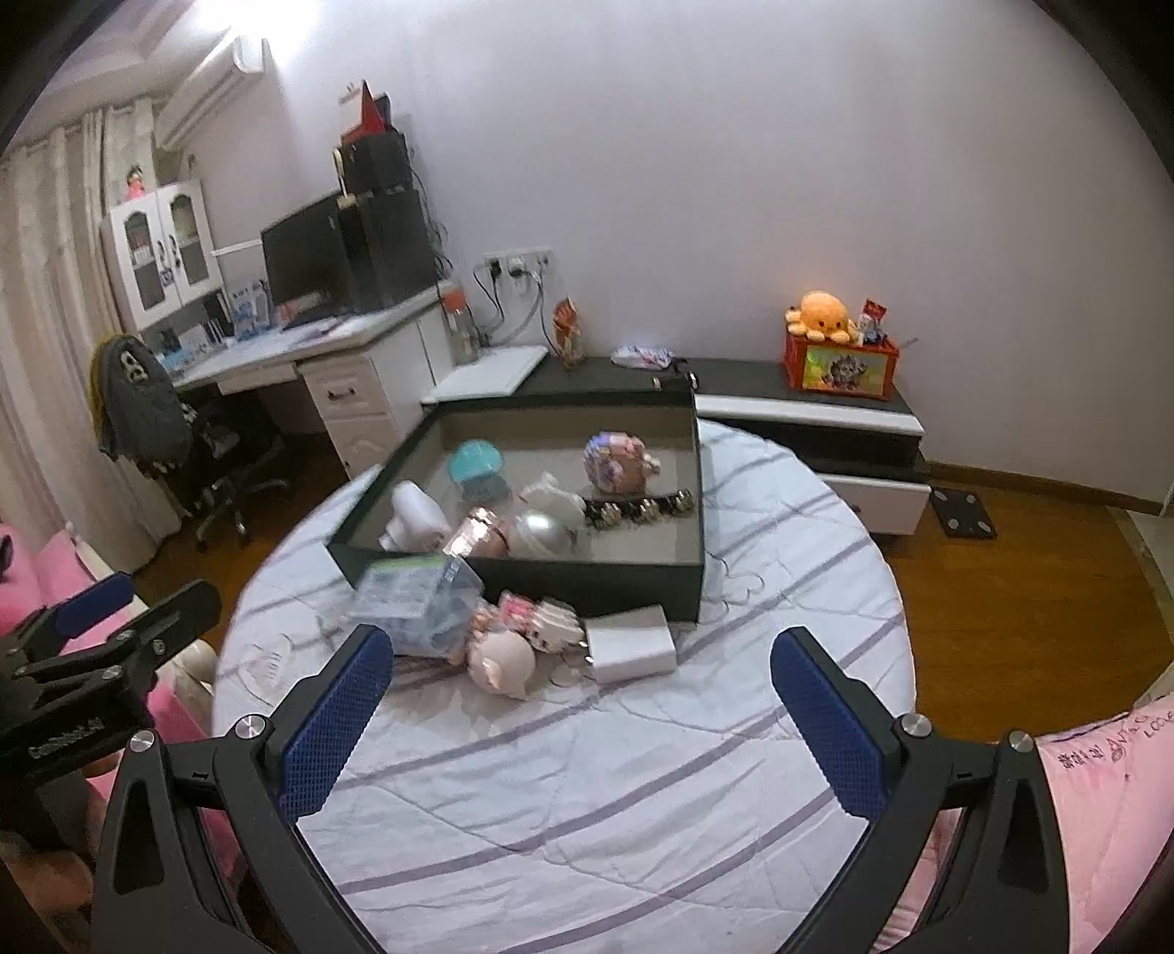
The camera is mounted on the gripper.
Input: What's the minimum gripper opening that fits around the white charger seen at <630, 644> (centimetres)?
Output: Somewhere near 5.1 centimetres.
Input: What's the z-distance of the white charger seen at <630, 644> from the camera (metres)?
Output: 0.256 metres, roughly.
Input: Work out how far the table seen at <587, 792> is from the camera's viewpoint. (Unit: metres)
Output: 0.205 metres or so.
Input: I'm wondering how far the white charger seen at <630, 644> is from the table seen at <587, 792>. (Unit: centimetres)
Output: It's about 9.1 centimetres.
